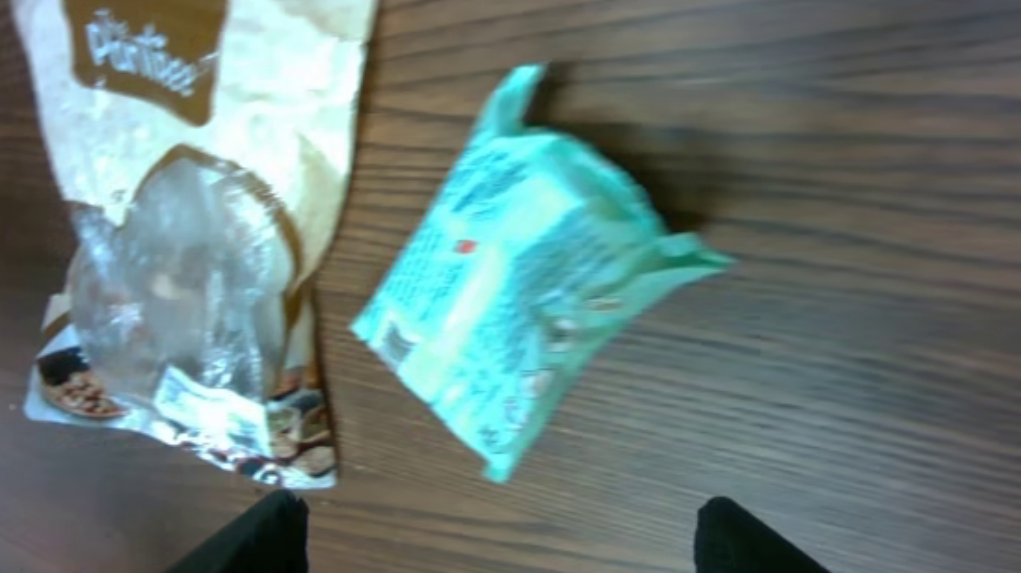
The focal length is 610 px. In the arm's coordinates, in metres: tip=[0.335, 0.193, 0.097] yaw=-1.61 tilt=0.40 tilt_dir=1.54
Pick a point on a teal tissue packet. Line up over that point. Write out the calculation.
Teal tissue packet: pixel (542, 257)
Going straight down, the gripper lands at: (635, 321)
Error right in the image: about -0.024 m
Error up in the image: about 0.017 m
Image right, in the arm's axes = (cos(yaw), sin(yaw)) = (cos(-1.61), sin(-1.61)) = (-0.039, -0.999)
Image up, in the arm's axes = (-sin(yaw), cos(yaw)) = (0.999, -0.039)
Move = error right * image right + error up * image up = -0.024 * (-0.039, -0.999) + 0.017 * (0.999, -0.039) = (0.018, 0.023) m
Goal = tip + move = (0.335, 0.193) + (0.018, 0.023) = (0.353, 0.216) m
Distance to move = sqrt(0.018^2 + 0.023^2) = 0.029 m
Lined up before the move (within 0.02 m)? 0.029 >= 0.02, so no
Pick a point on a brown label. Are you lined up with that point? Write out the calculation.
Brown label: pixel (144, 15)
Going straight down, the gripper lands at: (635, 321)
Error right in the image: about -0.167 m
Error up in the image: about 0.076 m
Image right, in the arm's axes = (cos(yaw), sin(yaw)) = (cos(-1.61), sin(-1.61)) = (-0.039, -0.999)
Image up, in the arm's axes = (-sin(yaw), cos(yaw)) = (0.999, -0.039)
Move = error right * image right + error up * image up = -0.167 * (-0.039, -0.999) + 0.076 * (0.999, -0.039) = (0.082, 0.164) m
Goal = tip + move = (0.335, 0.193) + (0.082, 0.164) = (0.417, 0.357) m
Distance to move = sqrt(0.082^2 + 0.164^2) = 0.183 m
Lined up (within 0.02 m)? 0.183 >= 0.02, so no
